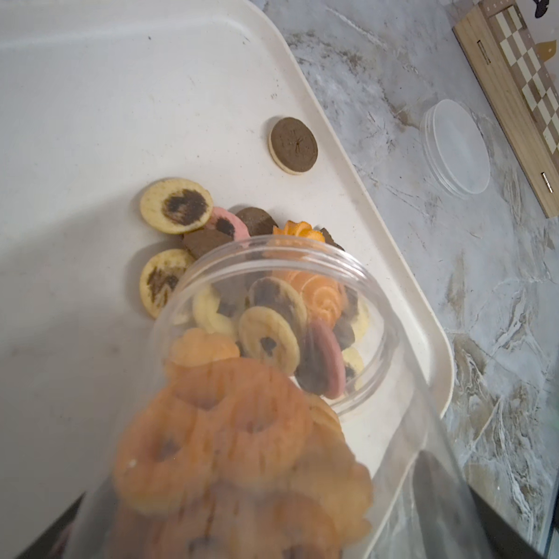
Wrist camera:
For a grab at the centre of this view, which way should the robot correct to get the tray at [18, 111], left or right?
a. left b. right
a
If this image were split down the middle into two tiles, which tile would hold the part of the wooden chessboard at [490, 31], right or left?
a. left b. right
b
